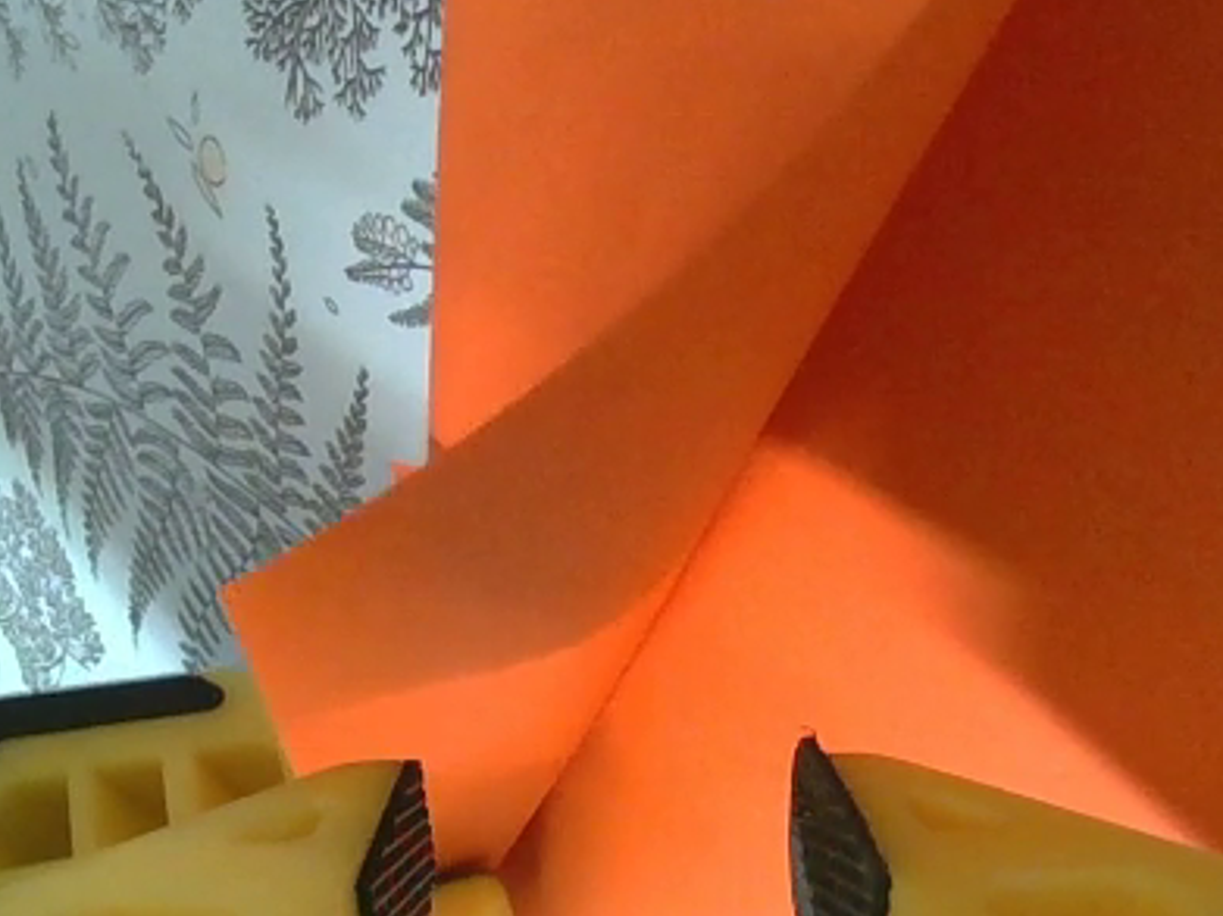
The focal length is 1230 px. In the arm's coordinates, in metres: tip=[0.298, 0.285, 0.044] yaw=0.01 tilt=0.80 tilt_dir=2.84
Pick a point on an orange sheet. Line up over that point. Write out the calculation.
Orange sheet: at (1040, 536)
Going straight down, the gripper lands at: (845, 668)
Offset right in the picture ≈ 0.018 m
Offset up in the picture ≈ 0.017 m
Picture right, in the arm's axes = (cos(yaw), sin(yaw)) = (cos(0.01), sin(0.01)) = (1.000, 0.010)
Picture up, in the arm's axes = (-sin(yaw), cos(yaw)) = (-0.010, 1.000)
Move = offset right * picture right + offset up * picture up = 0.018 * (1.000, 0.010) + 0.017 * (-0.010, 1.000) = (0.018, 0.017) m
Goal = tip + move = (0.298, 0.285) + (0.018, 0.017) = (0.316, 0.302) m
Distance to move = sqrt(0.018^2 + 0.017^2) = 0.025 m
Lined up already (within 0.02 m)? 0.025 >= 0.02, so no
